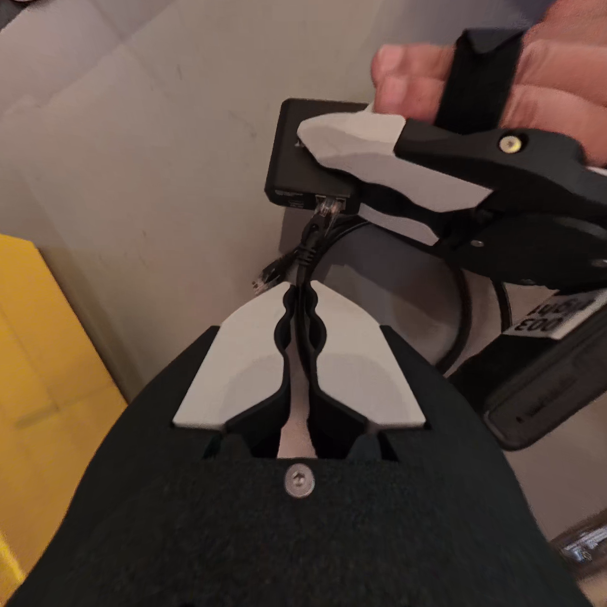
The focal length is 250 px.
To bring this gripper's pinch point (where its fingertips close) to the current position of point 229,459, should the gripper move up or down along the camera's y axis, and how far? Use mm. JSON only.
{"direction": "down", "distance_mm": 44}

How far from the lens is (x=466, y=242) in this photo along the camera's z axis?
131 millimetres

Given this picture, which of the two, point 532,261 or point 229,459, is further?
point 532,261

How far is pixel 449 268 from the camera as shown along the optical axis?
0.192m

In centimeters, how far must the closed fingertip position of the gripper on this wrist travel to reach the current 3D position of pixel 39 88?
27.0

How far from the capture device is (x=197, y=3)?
19.2cm

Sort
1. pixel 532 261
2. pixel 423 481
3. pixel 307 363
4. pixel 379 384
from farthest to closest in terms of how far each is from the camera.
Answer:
pixel 307 363, pixel 532 261, pixel 379 384, pixel 423 481

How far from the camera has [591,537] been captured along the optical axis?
240 mm

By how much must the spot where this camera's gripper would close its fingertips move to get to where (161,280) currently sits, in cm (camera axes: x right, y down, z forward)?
(-11.4, -0.9, 6.3)

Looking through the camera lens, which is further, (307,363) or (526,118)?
(307,363)

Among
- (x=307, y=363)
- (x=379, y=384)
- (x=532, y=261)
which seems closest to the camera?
(x=379, y=384)

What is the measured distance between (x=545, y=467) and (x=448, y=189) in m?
0.234

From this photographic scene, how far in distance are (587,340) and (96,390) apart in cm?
28.3

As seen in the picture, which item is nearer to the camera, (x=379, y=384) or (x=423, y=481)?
(x=423, y=481)

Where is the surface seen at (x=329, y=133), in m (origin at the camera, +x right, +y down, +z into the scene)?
(0.012, -0.076, 0.114)

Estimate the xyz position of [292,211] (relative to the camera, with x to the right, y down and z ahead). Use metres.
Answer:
(-0.008, -0.071, 0.197)

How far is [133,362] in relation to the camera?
0.212 meters

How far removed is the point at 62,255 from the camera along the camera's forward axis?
21.0 centimetres

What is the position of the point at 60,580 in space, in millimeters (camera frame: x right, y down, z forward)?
(-38, 43, 40)

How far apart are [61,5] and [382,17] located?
0.247 metres

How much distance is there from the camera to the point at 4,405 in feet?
0.445

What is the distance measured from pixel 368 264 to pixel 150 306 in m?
0.178

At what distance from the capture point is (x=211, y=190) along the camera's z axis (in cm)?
20.0

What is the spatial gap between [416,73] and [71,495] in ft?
0.882

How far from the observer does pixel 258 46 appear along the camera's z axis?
19.1cm

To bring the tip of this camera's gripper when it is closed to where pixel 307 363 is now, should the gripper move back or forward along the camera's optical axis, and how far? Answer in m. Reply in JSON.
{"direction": "forward", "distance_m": 0.026}

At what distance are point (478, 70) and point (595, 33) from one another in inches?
1.80
